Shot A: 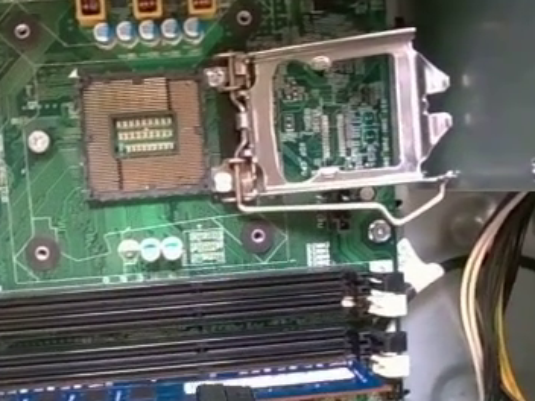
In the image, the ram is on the left.
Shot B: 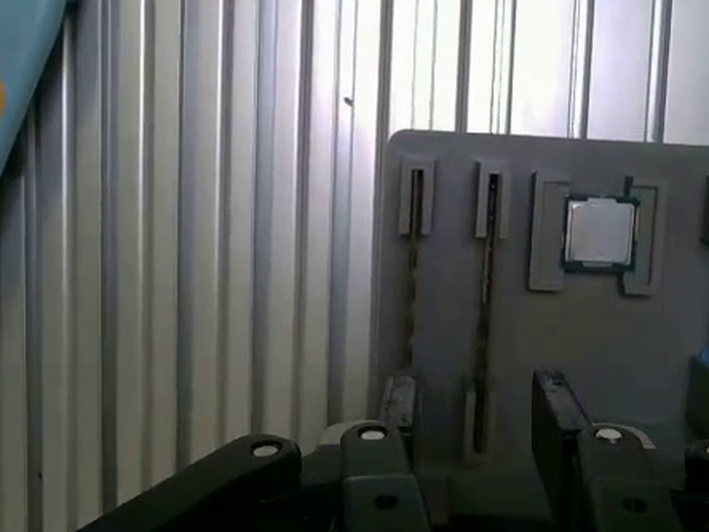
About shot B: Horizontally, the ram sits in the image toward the right.
